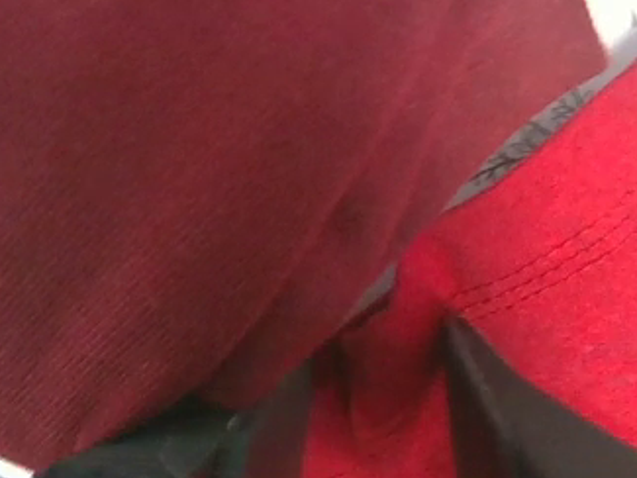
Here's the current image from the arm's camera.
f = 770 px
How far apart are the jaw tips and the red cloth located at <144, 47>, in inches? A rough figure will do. 3
